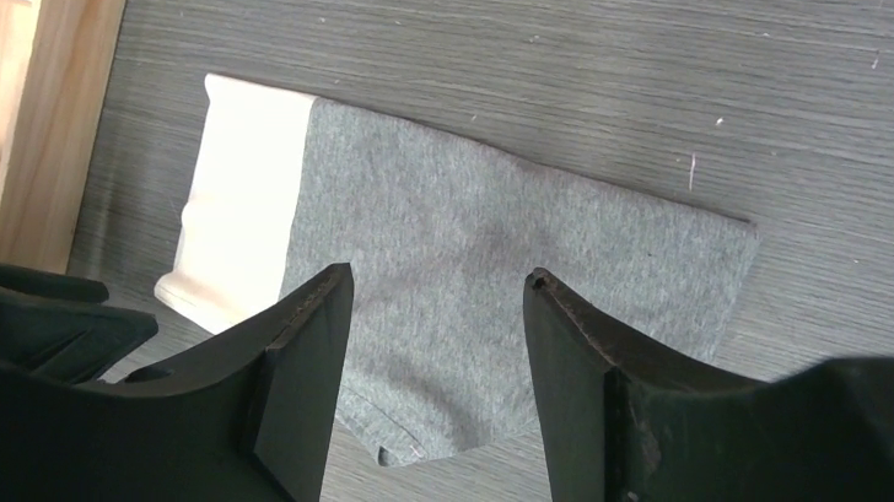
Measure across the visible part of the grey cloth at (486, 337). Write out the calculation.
Real size: about 15.1 cm
Opposite edges: (451, 454), (538, 166)
Size in the image = sqrt((538 - 451)^2 + (454 - 166)^2) = 301 px
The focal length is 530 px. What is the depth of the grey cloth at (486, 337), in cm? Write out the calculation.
Depth = focal length * real size / size in the image = 530 * 15.1 / 301 = 26.6 cm
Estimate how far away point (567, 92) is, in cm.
25.5
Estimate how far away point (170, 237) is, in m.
0.325
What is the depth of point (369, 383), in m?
0.286
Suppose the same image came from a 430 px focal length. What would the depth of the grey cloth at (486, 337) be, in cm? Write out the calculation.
Depth = focal length * real size / size in the image = 430 * 15.1 / 301 = 21.6 cm
